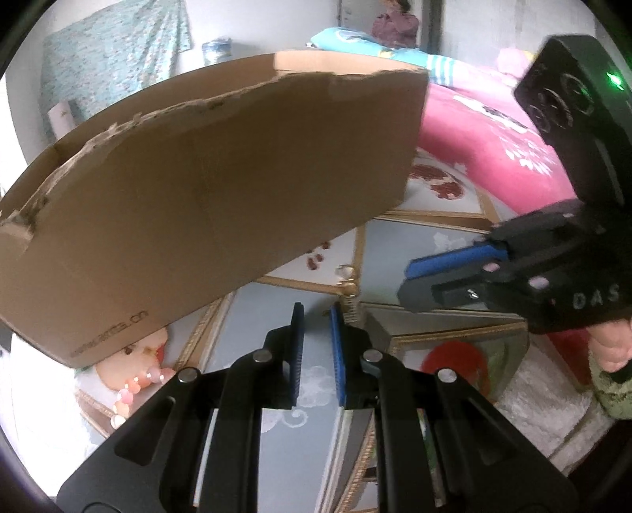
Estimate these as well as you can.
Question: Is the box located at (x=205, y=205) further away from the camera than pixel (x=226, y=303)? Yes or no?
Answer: no

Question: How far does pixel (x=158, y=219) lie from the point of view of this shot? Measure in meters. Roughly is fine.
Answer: roughly 0.08 meters

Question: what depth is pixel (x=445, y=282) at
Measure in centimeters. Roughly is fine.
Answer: roughly 10 centimeters

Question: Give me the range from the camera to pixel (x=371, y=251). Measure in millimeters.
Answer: roughly 159 millimeters

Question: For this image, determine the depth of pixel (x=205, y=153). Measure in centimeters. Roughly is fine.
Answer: roughly 8 centimeters

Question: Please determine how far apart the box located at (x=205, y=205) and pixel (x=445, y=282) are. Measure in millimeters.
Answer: roughly 109 millimeters

